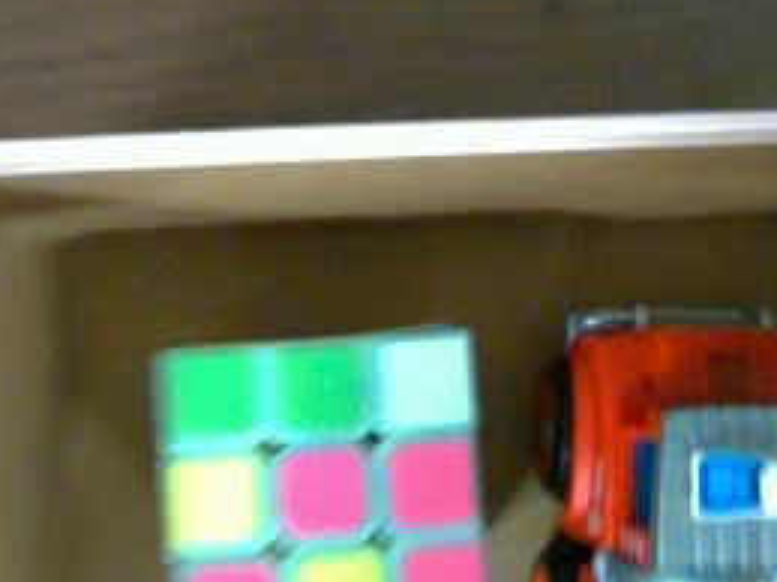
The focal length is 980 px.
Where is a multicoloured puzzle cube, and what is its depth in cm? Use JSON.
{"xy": [310, 427], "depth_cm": 17.6}
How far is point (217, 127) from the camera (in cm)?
23.6
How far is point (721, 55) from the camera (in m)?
0.25
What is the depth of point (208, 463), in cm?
17.5
